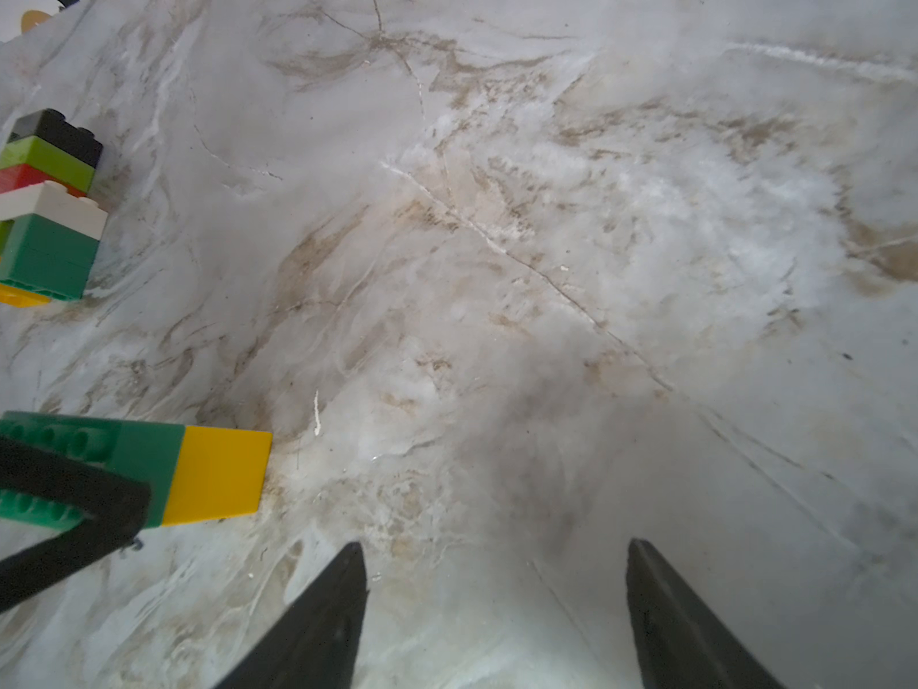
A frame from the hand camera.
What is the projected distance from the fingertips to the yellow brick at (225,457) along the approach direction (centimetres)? About 5.2 cm.
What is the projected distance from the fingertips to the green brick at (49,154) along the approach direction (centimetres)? About 21.2 cm.
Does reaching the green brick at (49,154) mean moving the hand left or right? Hmm, left.
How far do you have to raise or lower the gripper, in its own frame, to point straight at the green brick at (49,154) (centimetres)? Go 7.8 cm up.
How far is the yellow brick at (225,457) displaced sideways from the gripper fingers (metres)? It's 0.107 m to the left.
